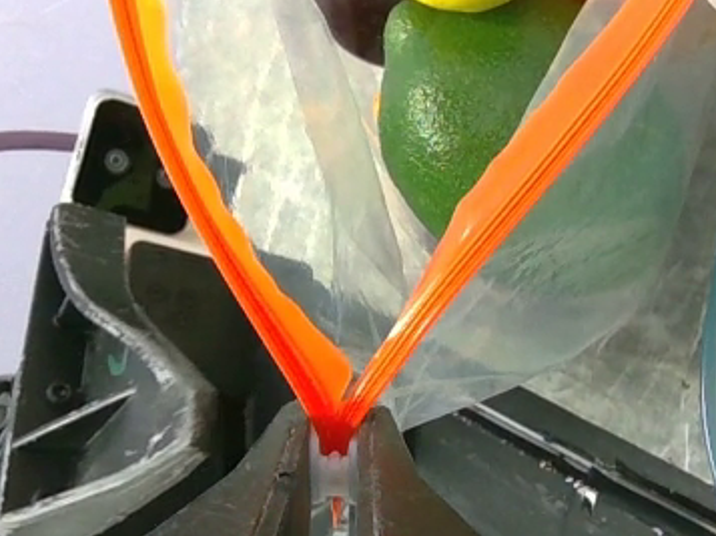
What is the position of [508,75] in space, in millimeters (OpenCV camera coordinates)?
(33, -42, 176)

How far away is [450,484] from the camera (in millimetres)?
396

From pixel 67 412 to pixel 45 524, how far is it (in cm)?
3.6

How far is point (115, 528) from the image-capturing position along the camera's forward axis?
177 millimetres

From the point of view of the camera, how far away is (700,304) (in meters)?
0.28

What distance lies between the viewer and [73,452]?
0.20 m

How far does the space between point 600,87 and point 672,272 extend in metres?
0.18

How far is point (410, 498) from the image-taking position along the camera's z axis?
3.77 inches

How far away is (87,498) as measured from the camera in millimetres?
170

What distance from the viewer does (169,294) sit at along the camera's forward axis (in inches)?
9.56

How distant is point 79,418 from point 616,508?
22.1 cm

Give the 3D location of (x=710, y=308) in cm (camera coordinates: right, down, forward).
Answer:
(8.6, 1.0, 19.1)

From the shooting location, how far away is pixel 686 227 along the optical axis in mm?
281

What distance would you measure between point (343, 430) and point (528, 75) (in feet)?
0.29

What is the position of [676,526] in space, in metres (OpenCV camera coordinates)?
(0.121, 0.098, 0.290)

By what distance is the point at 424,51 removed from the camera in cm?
18.2
